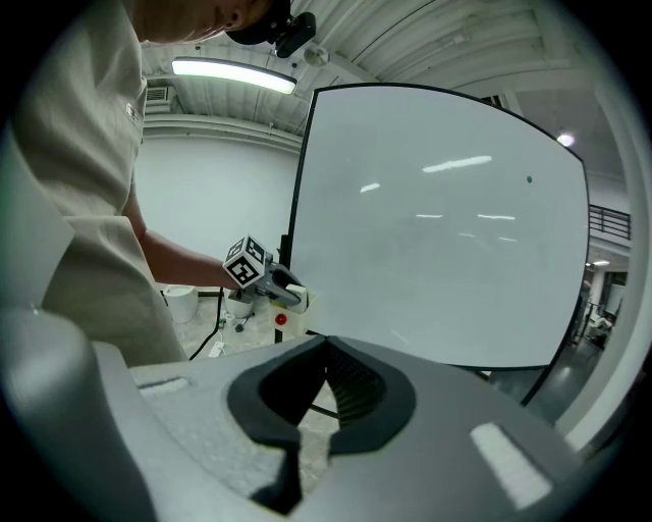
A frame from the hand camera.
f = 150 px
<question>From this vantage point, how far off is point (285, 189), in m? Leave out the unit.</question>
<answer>2.451</answer>
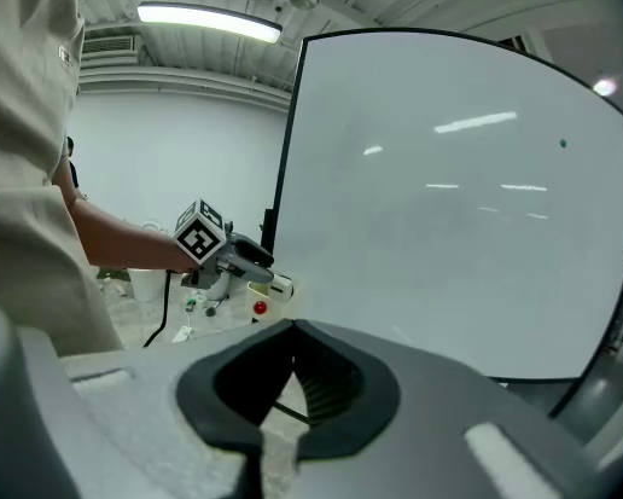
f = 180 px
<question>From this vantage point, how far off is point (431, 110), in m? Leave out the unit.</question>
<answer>0.314</answer>
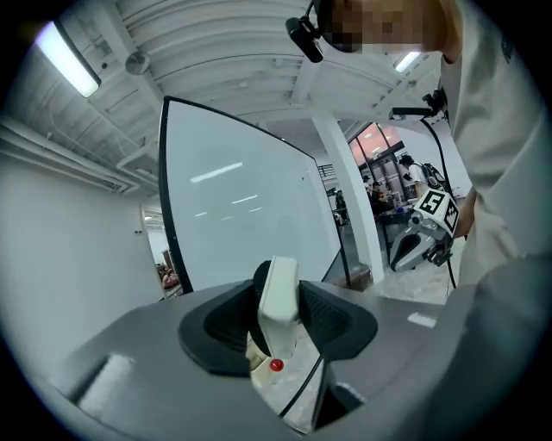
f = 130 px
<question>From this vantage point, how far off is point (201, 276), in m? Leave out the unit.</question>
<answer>0.261</answer>
